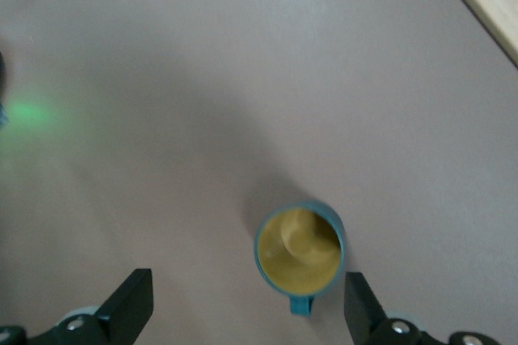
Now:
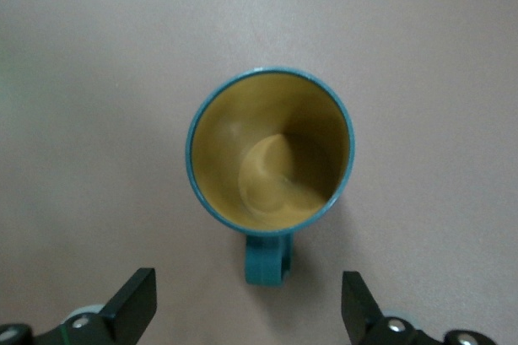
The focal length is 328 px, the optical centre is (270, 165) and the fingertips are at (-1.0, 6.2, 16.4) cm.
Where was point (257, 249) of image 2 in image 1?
[296, 302]
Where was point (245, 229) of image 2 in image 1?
[288, 293]
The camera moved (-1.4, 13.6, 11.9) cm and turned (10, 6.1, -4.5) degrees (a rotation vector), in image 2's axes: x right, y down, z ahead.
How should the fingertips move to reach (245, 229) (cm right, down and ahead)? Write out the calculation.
In image 1: (288, 293)
Lens distortion: small
Without the rotation = (288, 293) rotated by (-10, -6.1, 4.5) degrees = (240, 365)
Disparity in y = 365 - 229 = 136 px
Pixels from centre = 365 - 165 = 200 px
Depth = (focal length * move down - pixels from centre * move ahead) / disparity = (328 * 13.6 - 200 * 11.9) / 136 = (4460.8 - 2380) / 136 = 2080.8 / 136 = 15.3 cm
Right of the camera = (x - centre x) * depth / focal length = (245 - 270) * 15.3 / 328 = -1.2 cm
Down from the camera = (y - centre y) * depth / focal length = (229 - 165) * 15.3 / 328 = 3.0 cm
From the fingertips = (right, down, depth) - fingertips = (-1.2, 3.0, 15.3) - (-1.0, 6.2, 16.4) = (-0.2, -3.2, -1.1) cm
Between the fingers? no
